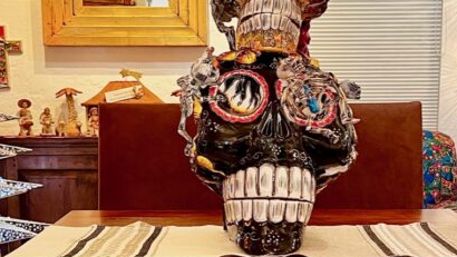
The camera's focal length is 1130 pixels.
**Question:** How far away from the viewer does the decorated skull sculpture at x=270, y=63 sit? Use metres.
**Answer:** 2.064 metres

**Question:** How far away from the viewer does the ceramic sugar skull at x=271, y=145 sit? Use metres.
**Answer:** 2.043 metres

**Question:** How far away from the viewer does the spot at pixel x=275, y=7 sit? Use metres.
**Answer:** 2.138 metres

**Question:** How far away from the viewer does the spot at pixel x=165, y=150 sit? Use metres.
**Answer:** 2.750 metres

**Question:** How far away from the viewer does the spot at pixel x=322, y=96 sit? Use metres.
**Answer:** 2.061 metres

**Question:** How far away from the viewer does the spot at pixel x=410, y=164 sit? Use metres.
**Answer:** 2.741 metres

